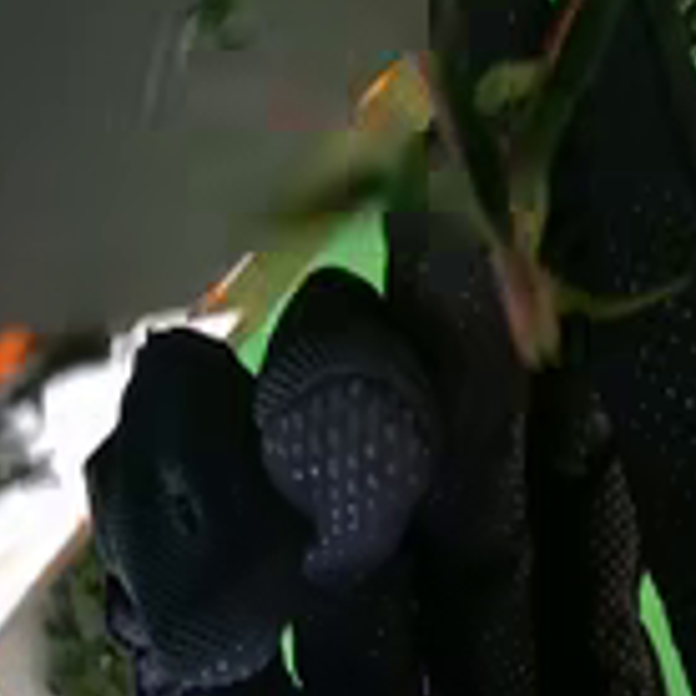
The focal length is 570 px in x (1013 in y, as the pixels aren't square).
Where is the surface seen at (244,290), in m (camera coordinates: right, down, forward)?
(-0.064, -0.021, 0.381)

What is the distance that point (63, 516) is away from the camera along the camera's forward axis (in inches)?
16.20

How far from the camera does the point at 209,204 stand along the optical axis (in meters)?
0.26

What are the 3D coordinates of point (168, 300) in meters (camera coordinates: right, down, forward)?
(-0.086, -0.013, 0.296)

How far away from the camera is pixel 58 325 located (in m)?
0.23

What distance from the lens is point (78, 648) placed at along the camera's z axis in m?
3.09

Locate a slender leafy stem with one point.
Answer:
(527, 264)

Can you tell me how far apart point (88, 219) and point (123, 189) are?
0.040 ft

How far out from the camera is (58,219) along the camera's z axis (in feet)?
0.64

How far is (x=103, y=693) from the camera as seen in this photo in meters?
3.11

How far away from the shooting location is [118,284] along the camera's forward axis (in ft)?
0.82

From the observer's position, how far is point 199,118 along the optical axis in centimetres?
21.0
